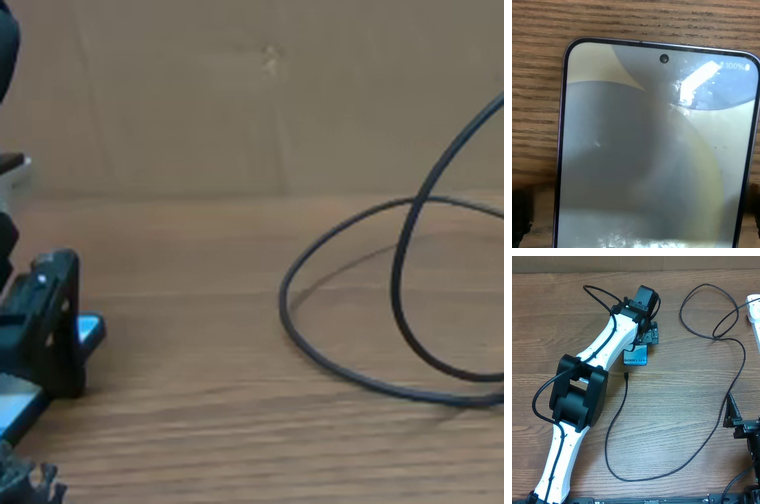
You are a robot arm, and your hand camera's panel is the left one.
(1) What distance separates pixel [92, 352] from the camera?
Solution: About 48.9 centimeters.
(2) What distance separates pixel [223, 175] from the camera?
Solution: About 66.9 centimeters.
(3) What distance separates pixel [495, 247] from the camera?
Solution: About 51.5 centimeters.
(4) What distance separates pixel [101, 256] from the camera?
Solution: About 60.6 centimeters.
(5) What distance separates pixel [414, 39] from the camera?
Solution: About 56.6 centimeters.
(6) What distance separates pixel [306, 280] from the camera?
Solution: About 52.0 centimeters.
